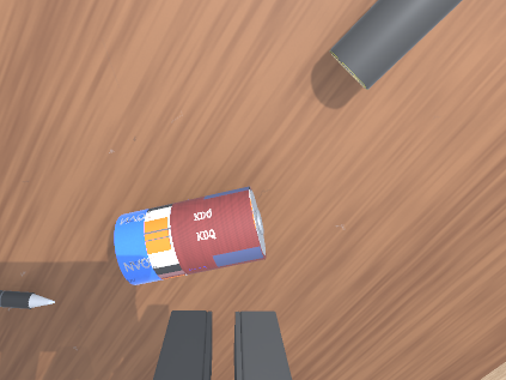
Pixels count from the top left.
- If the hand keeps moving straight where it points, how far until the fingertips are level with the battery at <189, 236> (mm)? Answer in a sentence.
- The axial distance from the jaws to the battery at <189, 236> is 69 mm.
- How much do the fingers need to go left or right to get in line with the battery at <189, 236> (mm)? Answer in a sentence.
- The lateral shift required before the jaws line up with the battery at <189, 236> is 15 mm to the left.
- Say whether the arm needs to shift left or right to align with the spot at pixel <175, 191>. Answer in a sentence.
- The side of the gripper that the spot at pixel <175, 191> is on is the left.
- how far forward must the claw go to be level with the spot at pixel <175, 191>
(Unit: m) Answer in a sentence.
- The along-axis distance from the fingertips to the spot at pixel <175, 191> works out to 0.100 m.
